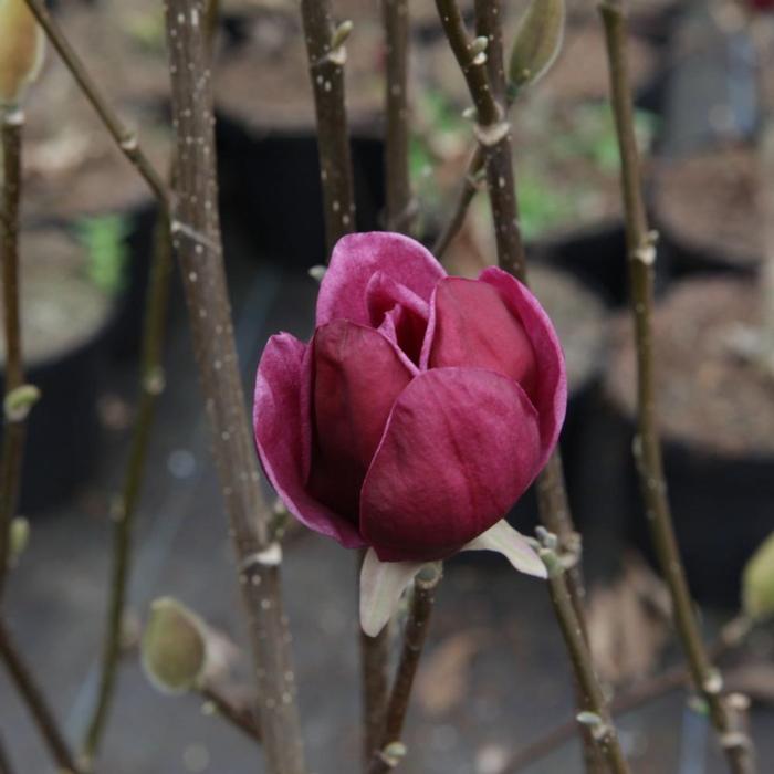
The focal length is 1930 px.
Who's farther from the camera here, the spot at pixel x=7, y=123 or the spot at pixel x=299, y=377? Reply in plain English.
Of the spot at pixel x=7, y=123 and the spot at pixel x=299, y=377, the more distant from the viewpoint is the spot at pixel x=7, y=123.
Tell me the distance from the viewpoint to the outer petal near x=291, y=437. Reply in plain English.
In camera coordinates, the outer petal near x=291, y=437 has a depth of 510 millimetres.
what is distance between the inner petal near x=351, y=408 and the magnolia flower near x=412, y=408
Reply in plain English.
The segment joining the inner petal near x=351, y=408 and the magnolia flower near x=412, y=408 has a length of 18 millimetres.
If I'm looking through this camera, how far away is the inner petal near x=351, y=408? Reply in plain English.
The inner petal near x=351, y=408 lies at roughly 497 millimetres from the camera.
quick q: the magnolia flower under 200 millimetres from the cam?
No.
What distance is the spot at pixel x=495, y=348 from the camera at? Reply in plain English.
The spot at pixel x=495, y=348 has a depth from the camera of 505 millimetres.
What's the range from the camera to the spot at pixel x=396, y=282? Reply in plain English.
Looking through the camera, the spot at pixel x=396, y=282 is about 515 millimetres away.
